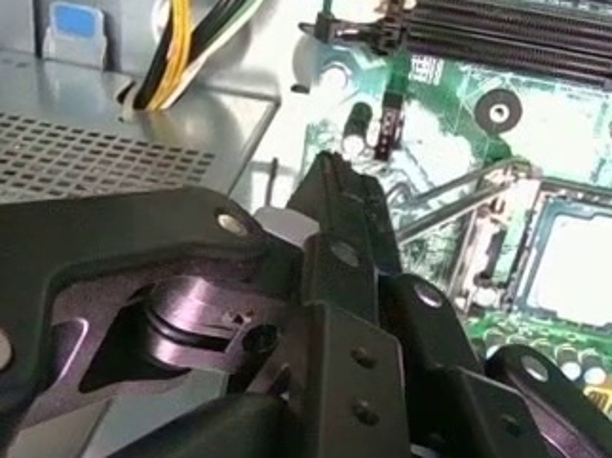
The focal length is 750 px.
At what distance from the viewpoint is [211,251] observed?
0.10 metres

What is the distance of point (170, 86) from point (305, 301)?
0.10 m

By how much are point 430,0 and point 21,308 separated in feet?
0.45

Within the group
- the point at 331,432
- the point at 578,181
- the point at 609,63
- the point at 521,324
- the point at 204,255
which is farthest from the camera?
the point at 521,324

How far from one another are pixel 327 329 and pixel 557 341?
6.06 inches

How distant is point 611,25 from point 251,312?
0.12 m

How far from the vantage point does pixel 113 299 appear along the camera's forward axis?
0.317ft

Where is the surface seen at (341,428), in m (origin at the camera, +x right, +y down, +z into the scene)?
(0.004, 0.021, 0.078)

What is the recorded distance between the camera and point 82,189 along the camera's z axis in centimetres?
16.4

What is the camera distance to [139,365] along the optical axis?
10.8 cm

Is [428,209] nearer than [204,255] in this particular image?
No

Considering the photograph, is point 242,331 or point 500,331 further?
point 500,331

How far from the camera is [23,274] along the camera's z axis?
0.266ft

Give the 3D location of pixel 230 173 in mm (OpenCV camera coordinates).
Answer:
(-18, -13, 177)

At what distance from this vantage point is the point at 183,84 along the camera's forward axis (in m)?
0.20

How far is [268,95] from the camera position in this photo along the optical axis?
0.713 feet

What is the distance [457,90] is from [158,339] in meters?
0.12

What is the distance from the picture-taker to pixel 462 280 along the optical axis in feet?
0.73

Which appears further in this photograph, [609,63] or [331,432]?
[609,63]

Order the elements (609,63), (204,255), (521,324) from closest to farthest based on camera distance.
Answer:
(204,255)
(609,63)
(521,324)

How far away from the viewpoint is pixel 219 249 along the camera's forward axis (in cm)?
10.6

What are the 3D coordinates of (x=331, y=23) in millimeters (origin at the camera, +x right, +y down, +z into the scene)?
(6, -48, 180)

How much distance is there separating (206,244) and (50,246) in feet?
0.08
